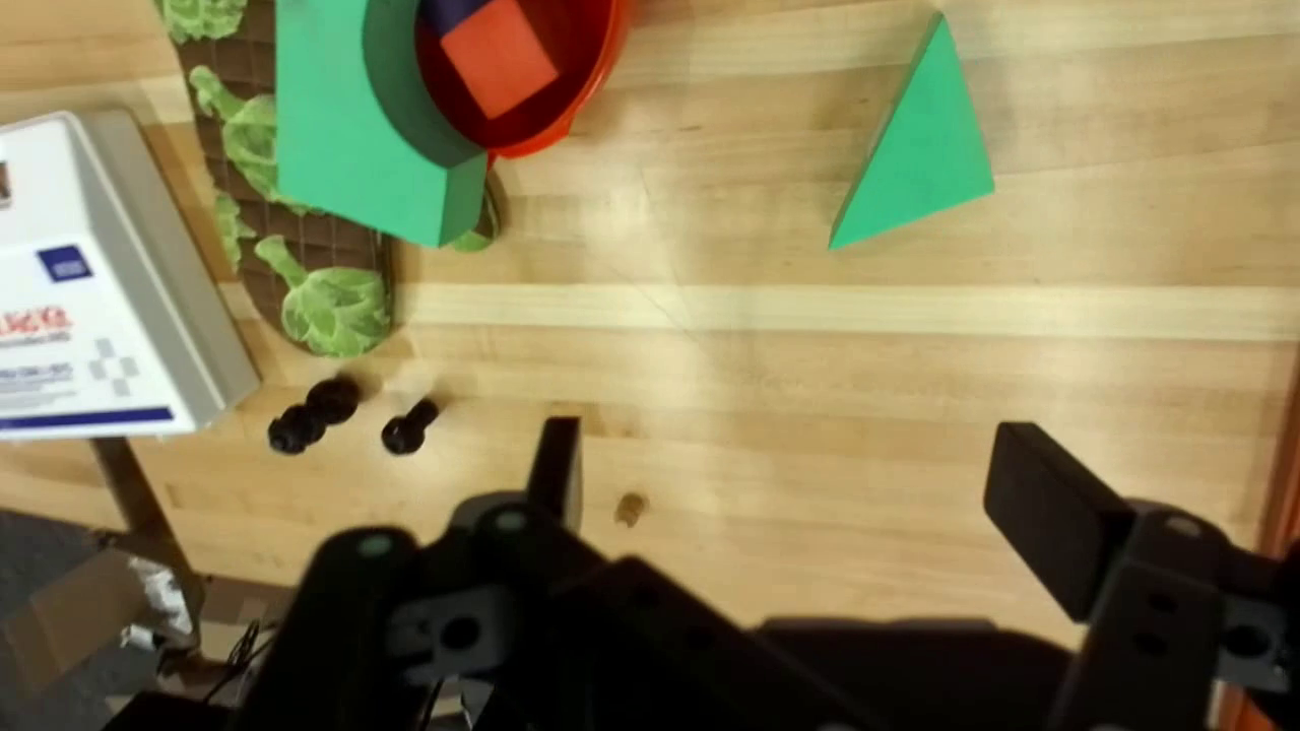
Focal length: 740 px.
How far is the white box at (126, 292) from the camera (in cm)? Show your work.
Actual size ≈ 21.1 cm
Edges: (123, 110), (130, 435)
Size in pixels = √((130 - 123)² + (435 - 110)²) = 325 px
Distance from the camera = focal length · actual size / size in pixels = 740 · 21.1 / 325 = 48.0 cm
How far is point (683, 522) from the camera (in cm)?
49.5
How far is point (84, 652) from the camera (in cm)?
201.3
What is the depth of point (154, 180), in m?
0.472
